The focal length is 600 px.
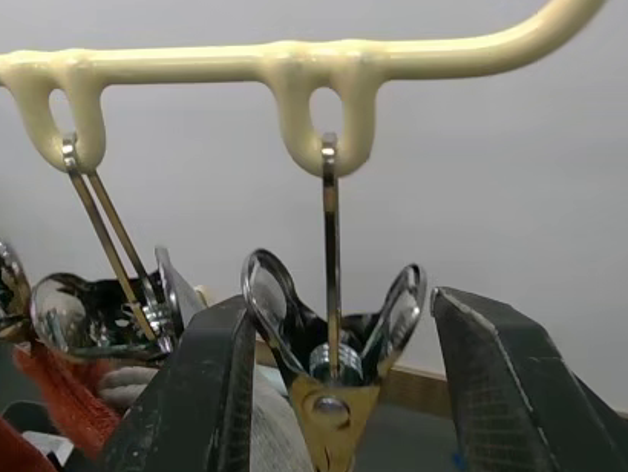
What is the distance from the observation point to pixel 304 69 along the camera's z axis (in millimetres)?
101

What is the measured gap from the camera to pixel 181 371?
0.074 meters

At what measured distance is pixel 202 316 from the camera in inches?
3.49

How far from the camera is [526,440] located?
0.067m

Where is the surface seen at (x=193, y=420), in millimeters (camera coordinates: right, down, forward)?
(-14, 21, 67)

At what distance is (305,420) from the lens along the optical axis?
0.412ft

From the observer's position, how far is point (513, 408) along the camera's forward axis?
0.071 m

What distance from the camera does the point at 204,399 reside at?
70mm

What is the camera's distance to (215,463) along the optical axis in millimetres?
62

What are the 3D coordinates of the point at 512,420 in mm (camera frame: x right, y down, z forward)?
(23, 22, 71)

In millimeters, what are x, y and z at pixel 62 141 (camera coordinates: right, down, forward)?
(-58, -22, 136)

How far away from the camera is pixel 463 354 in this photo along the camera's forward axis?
91 mm

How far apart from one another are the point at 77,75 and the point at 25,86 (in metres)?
0.013
